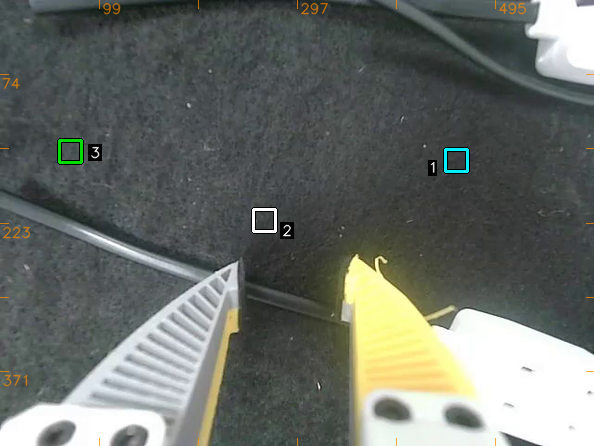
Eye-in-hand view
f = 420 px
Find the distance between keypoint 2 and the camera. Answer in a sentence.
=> The distance from the camera to keypoint 2 is 12.5 centimetres.
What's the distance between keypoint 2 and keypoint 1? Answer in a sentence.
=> The direct distance between keypoint 2 and keypoint 1 works out to 6.0 centimetres.
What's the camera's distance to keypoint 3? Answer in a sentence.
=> The scene depth at keypoint 3 is 11.8 centimetres.
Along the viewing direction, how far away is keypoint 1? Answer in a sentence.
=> Along the camera's viewing axis, keypoint 1 is 12.7 centimetres out.
